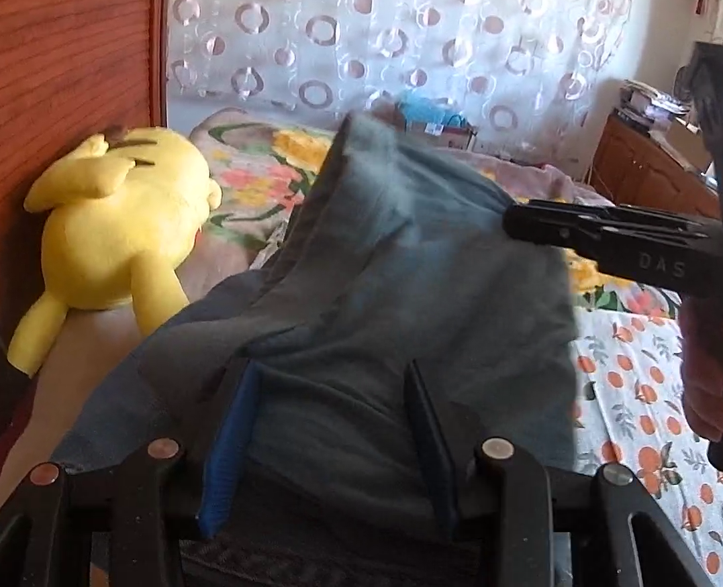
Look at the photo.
- the orange-print bedsheet @ (644,392) camera depth: 31 cm
- the blue denim pants @ (409,290) depth estimate: 15 cm
- the wooden headboard @ (26,21) distance to camera: 34 cm
